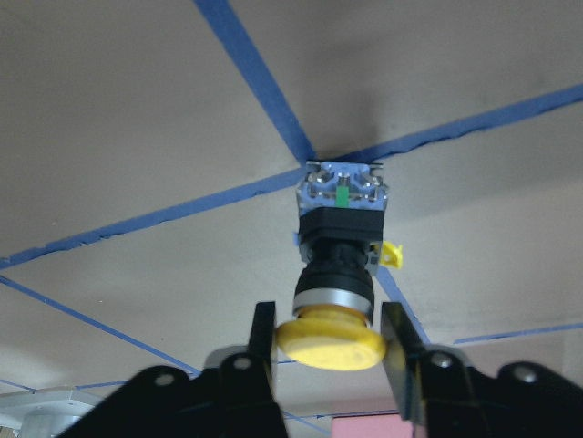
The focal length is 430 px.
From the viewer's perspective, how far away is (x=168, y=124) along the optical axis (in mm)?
183

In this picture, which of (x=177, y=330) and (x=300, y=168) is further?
(x=177, y=330)

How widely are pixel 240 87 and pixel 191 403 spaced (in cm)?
11.5

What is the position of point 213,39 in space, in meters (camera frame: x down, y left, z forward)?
(-0.063, 0.030, 0.151)

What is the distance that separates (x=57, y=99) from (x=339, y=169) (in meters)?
0.12

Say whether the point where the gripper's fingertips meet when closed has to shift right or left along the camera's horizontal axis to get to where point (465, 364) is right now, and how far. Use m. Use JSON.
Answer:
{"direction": "right", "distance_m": 0.031}

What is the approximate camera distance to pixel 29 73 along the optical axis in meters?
0.16

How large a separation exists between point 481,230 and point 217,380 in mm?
188

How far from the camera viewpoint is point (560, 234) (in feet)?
0.80

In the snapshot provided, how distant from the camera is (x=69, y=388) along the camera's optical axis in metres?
0.54

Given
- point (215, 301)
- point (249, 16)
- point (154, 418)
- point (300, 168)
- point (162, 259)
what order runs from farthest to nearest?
point (215, 301), point (162, 259), point (300, 168), point (249, 16), point (154, 418)

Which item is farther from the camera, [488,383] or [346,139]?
[346,139]

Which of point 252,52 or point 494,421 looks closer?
point 494,421

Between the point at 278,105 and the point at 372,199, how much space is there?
5.4 centimetres

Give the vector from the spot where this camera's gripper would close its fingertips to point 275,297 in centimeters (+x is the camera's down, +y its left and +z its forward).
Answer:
(2.2, 2.9, 16.0)

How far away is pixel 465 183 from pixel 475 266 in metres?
0.09

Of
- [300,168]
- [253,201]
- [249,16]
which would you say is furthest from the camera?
[253,201]

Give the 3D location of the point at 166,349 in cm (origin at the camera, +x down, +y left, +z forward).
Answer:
(12.8, 12.9, 41.4)

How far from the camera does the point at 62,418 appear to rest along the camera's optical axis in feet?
1.93

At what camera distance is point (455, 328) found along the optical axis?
35.9 centimetres

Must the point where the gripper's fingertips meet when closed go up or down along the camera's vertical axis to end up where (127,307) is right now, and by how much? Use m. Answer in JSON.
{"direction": "down", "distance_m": 0.033}

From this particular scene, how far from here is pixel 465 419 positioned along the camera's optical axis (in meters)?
0.08

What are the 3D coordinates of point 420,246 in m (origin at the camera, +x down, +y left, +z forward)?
(0.018, -0.073, 0.257)

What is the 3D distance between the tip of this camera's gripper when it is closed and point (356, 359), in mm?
19

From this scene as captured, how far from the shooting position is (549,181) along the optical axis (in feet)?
0.68

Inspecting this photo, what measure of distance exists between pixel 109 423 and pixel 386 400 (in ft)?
1.72

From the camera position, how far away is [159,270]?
288mm
